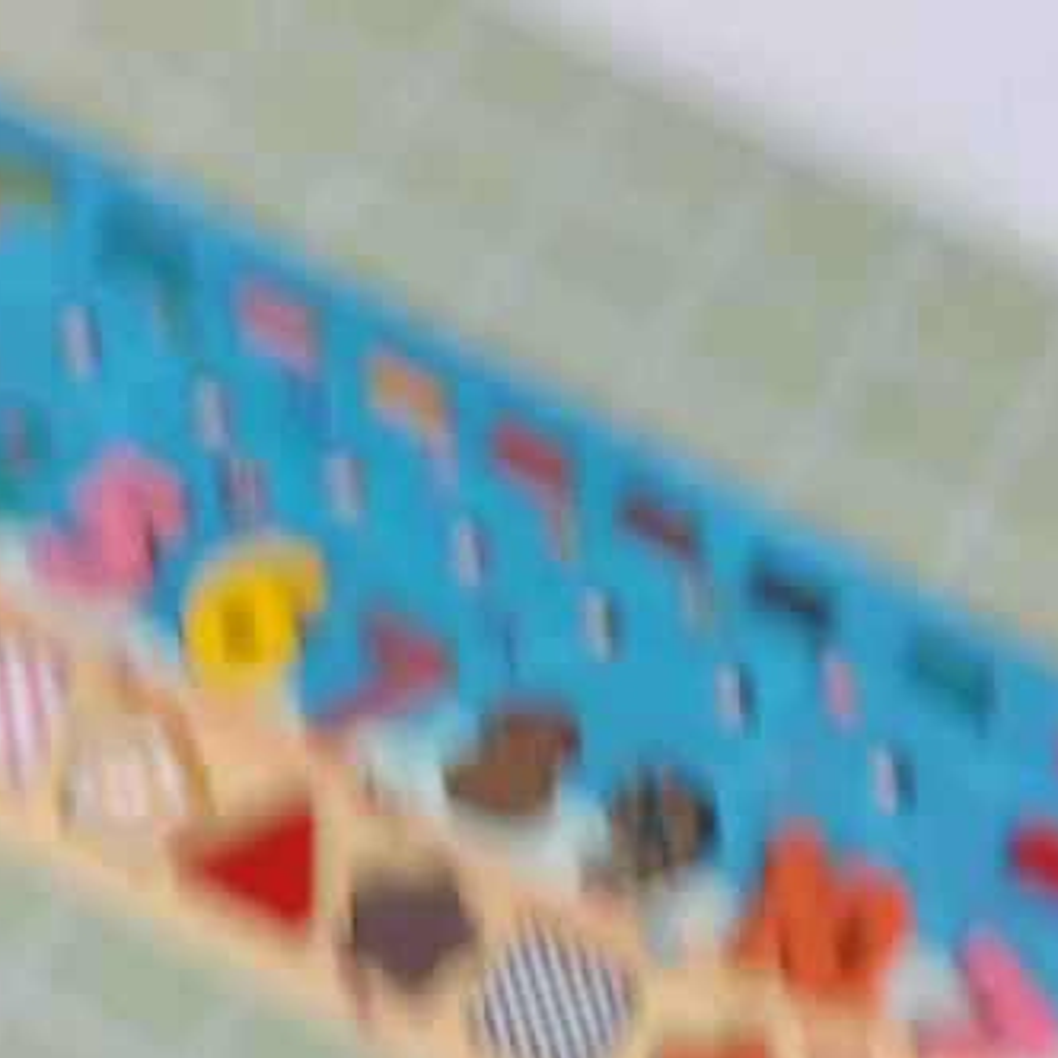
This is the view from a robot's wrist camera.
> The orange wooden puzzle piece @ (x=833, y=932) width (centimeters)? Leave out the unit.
3.5
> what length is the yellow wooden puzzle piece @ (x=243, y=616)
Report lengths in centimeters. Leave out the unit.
4.3
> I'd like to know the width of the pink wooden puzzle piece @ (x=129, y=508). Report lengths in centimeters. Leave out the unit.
2.8
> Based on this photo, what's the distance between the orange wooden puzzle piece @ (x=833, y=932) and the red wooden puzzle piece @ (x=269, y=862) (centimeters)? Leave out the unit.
13.7
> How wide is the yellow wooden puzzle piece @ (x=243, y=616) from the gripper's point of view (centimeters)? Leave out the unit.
3.0
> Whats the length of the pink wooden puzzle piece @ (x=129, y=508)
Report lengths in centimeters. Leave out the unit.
4.1
